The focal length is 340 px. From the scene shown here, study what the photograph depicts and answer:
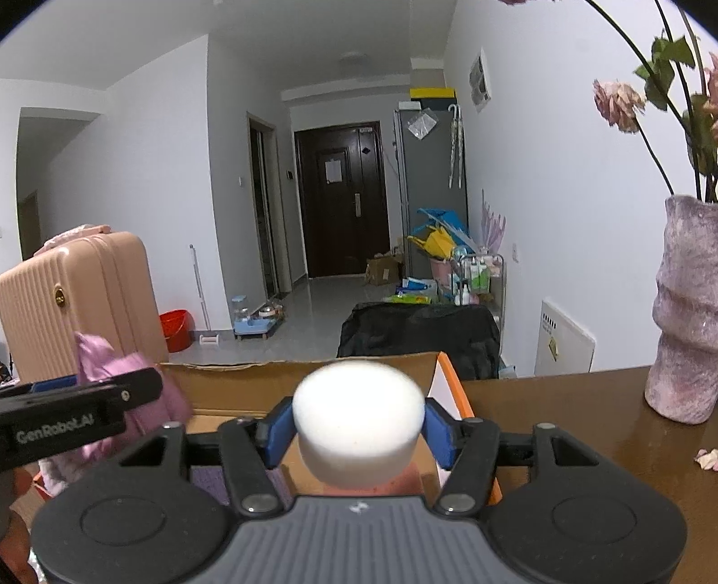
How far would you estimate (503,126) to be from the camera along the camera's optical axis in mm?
1440

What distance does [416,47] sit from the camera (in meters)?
2.60

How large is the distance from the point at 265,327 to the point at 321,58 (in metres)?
2.88

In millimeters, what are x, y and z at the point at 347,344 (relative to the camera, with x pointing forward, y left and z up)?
(1040, 37, -162)

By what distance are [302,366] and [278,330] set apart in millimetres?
2583

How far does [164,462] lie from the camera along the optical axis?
0.203 ft

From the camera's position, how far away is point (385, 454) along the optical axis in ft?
0.33

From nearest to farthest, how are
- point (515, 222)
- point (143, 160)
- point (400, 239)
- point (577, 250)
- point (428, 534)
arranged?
1. point (428, 534)
2. point (577, 250)
3. point (515, 222)
4. point (143, 160)
5. point (400, 239)

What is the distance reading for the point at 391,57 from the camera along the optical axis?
3069 millimetres

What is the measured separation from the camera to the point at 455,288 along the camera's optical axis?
2.00 m

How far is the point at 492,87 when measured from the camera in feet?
4.81

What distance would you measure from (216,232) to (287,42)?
6.452ft

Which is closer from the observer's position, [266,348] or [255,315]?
[266,348]

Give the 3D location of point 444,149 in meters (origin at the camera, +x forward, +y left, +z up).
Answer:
(2.510, -0.686, 1.167)

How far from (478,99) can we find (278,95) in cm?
298.4

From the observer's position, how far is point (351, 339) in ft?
3.43

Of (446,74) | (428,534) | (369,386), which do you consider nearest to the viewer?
(428,534)

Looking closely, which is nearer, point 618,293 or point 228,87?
point 618,293

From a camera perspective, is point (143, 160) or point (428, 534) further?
point (143, 160)

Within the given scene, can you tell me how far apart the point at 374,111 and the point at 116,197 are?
3.25 meters

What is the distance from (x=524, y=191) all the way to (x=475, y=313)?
0.74m

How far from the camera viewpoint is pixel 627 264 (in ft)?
2.04

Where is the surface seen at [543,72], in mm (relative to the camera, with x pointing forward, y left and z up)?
(872, -643, 803)
